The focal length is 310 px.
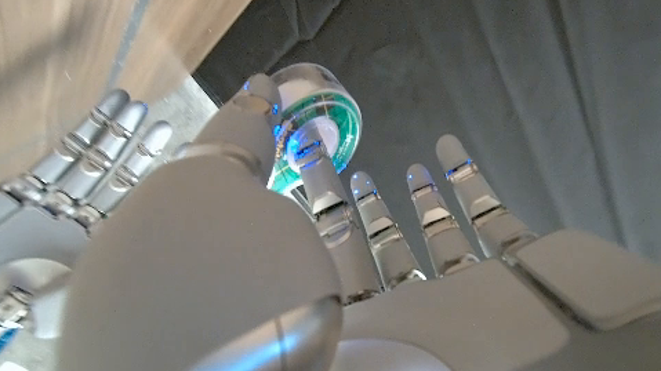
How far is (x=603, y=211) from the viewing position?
0.462m

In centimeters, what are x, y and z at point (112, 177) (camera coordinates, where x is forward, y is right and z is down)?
(28.9, -18.3, -0.5)

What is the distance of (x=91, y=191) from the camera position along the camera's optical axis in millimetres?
283

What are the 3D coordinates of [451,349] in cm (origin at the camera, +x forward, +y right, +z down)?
(5.4, 2.3, 2.8)

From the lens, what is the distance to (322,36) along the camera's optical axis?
1.988 ft

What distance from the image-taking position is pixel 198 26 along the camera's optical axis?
531 millimetres

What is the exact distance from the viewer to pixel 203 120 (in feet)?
2.981

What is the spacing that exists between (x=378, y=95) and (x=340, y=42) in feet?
0.370

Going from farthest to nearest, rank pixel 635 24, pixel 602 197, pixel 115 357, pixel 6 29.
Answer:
pixel 602 197 → pixel 635 24 → pixel 6 29 → pixel 115 357

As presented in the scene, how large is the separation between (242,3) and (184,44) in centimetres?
11.8

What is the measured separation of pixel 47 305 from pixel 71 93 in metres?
0.288

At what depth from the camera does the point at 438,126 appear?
0.561 meters

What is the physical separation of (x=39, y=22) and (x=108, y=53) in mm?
139

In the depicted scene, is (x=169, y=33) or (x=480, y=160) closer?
(x=169, y=33)

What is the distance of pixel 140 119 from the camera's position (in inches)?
12.34

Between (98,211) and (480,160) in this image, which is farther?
(480,160)

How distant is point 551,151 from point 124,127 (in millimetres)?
563

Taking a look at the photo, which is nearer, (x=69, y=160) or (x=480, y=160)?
(x=69, y=160)

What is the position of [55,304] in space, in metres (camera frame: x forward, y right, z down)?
(0.251, -0.203, 0.083)

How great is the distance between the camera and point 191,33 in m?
0.542

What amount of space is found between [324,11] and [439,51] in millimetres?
218

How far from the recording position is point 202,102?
91.3 centimetres

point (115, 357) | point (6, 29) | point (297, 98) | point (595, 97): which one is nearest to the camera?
point (115, 357)
